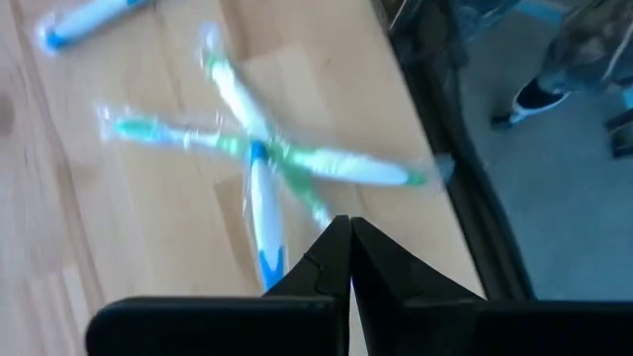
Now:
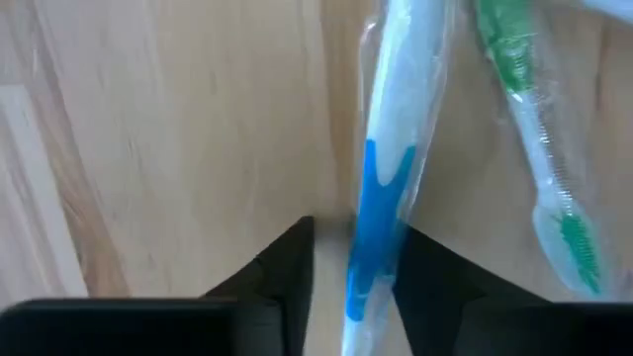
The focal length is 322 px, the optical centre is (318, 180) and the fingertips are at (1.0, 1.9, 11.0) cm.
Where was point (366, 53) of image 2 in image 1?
[245, 211]
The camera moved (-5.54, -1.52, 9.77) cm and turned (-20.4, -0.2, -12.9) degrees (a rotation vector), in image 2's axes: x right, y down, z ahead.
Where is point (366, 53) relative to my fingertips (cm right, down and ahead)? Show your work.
Same point in image 1: (245, 211)
Lens distortion: small
Without the rotation = (245, 211) rotated by (20.4, 0.2, 12.9) degrees = (251, 77)
Disparity in x = 251 − 366 = -115 px
Pixels from centre = 251 − 318 = -67 px
Depth = (focal length × move right − pixels from centre × move ahead) ÷ disparity = (322 × (-5.54) − (-67) × 9.77) ÷ (-115) = (-1783.88 − (-654.59)) ÷ (-115) = -1129.29 ÷ (-115) = 9.8 cm
Right of the camera = (x − centre x) × depth ÷ focal length = (366 − 318) × 9.8 ÷ 322 = 1.5 cm
Down from the camera = (y − centre y) × depth ÷ focal length = (53 − 180) × 9.8 ÷ 322 = -3.9 cm
Offset = (right, down, depth) − fingertips = (1.5, -3.9, 9.8) − (1.0, 1.9, 11.0) = (0.5, -5.8, -1.2) cm
Between the fingers? no
